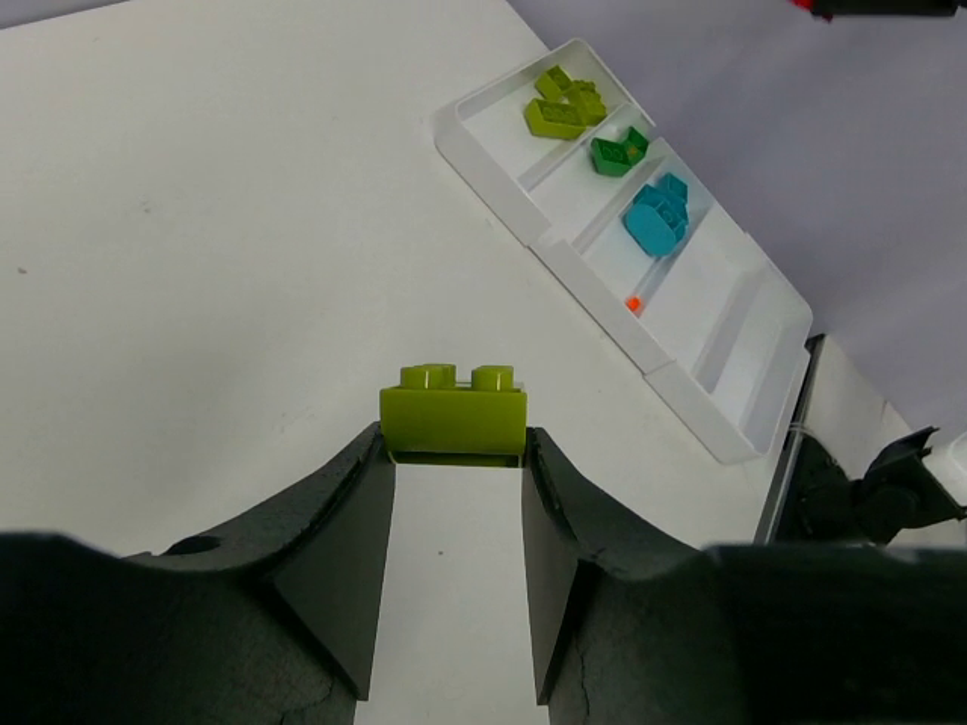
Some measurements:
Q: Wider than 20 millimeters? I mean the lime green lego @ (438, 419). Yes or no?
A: yes
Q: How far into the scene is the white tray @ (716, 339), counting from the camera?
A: The camera is 65.3 centimeters from the white tray @ (716, 339).
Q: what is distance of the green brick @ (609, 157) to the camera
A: Maybe 64.1 centimeters.
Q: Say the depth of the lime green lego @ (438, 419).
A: 12.7 centimeters.
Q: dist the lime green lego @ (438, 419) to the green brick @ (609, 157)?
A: That's roughly 58.6 centimeters.
